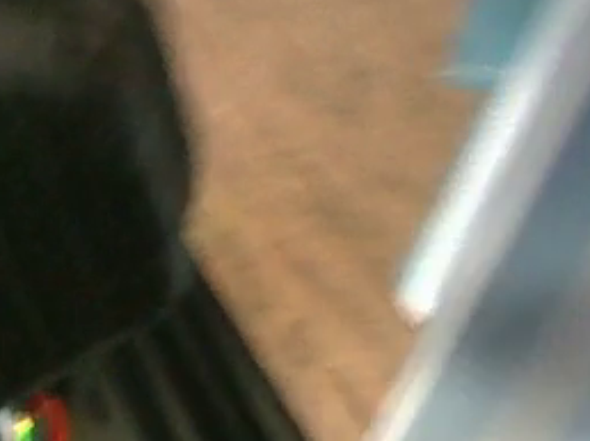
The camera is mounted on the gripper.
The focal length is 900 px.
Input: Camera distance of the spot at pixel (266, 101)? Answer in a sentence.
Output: The range from the camera to the spot at pixel (266, 101) is 219 mm.
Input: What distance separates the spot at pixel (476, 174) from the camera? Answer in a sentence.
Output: Measured from the camera, the spot at pixel (476, 174) is 152 mm away.
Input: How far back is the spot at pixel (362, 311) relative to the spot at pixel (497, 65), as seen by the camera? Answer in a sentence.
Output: Seen from the camera, the spot at pixel (362, 311) lies further off than the spot at pixel (497, 65) by about 49 mm.
